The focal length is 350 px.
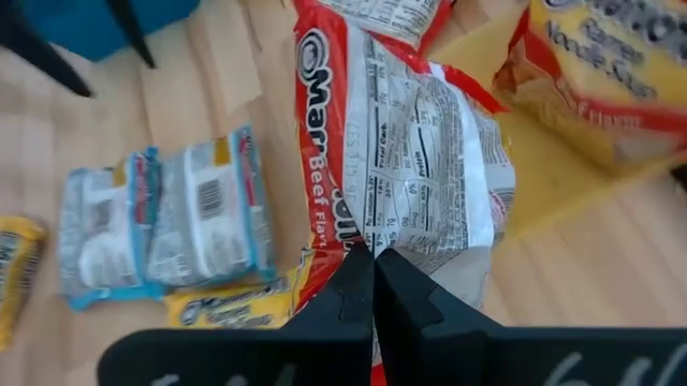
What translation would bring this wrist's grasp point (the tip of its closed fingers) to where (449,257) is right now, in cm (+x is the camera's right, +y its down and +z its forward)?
(2.6, 0.2, 0.8)

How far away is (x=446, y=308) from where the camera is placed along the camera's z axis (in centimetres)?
6.5

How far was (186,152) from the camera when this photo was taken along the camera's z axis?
309 millimetres

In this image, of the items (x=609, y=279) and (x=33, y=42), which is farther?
(x=609, y=279)

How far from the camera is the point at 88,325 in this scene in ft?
1.113

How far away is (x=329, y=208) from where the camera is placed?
101 mm

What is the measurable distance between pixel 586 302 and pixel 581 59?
0.500ft

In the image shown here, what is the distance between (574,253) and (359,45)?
0.215m

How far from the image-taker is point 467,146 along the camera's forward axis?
123 millimetres

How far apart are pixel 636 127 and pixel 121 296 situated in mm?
388

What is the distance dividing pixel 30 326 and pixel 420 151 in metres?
0.455

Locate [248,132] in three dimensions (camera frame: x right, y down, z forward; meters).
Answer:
(-0.080, -0.055, 0.301)

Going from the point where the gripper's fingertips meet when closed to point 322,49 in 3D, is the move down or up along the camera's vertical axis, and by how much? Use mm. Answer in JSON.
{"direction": "up", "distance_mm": 63}

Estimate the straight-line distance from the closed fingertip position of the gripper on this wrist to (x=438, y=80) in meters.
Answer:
0.069

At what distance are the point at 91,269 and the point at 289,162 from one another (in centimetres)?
19.9

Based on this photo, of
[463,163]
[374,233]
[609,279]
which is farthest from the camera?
[609,279]

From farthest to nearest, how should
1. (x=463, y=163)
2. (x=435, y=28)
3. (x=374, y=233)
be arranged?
(x=435, y=28) → (x=463, y=163) → (x=374, y=233)

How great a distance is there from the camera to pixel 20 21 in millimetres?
154

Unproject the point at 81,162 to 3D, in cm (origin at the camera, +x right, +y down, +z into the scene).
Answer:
(-30.6, -4.0, 40.6)

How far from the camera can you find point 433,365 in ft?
0.179

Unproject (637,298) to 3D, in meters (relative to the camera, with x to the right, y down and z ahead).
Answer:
(0.188, 0.065, 0.218)

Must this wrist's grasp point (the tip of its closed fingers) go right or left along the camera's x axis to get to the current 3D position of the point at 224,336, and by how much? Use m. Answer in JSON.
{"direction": "left", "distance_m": 0.022}

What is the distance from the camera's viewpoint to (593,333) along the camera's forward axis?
0.035 m

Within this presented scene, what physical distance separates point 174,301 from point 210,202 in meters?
0.089

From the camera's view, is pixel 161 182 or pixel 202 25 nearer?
pixel 161 182

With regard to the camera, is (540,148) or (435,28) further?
(435,28)

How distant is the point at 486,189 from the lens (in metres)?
0.123
